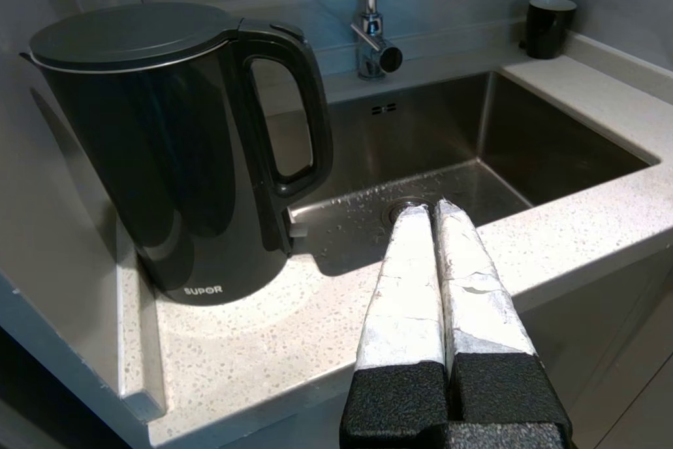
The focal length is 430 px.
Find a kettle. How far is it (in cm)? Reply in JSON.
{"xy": [144, 64], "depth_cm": 25.1}
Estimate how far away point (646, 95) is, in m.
0.695
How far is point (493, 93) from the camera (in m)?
0.764
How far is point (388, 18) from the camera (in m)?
0.748
